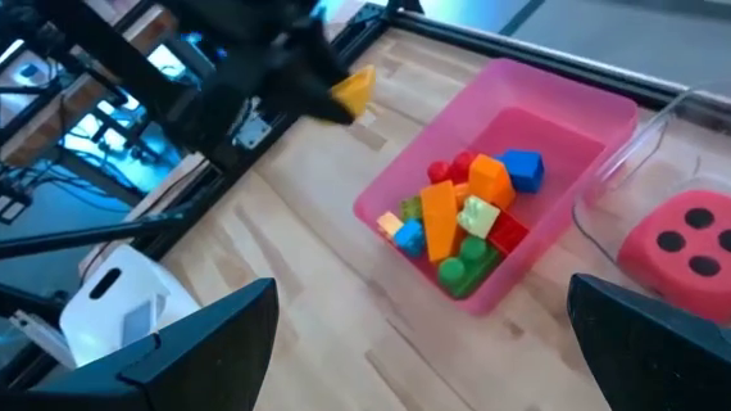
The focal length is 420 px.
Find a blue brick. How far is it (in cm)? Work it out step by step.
Pixel: (522, 162)
Edge pixels: (520, 150), (520, 190)
Apparent size = 190 - 150 = 40 px
Real size ≈ 4.2 cm
Depth = focal length × real size / apparent size = 420 × 4.2 / 40 = 44.1 cm
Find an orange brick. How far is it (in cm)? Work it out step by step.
Pixel: (489, 181)
Edge pixels: (483, 199), (501, 163)
Apparent size = √((501 - 483)² + (199 - 163)²) = 40 px
Real size ≈ 3.9 cm
Depth = focal length × real size / apparent size = 420 × 3.9 / 40 = 41.0 cm
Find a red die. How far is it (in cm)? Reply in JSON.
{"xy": [705, 252], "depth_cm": 28.7}
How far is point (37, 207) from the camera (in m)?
1.524
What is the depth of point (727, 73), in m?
1.372
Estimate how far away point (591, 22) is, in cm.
175.4
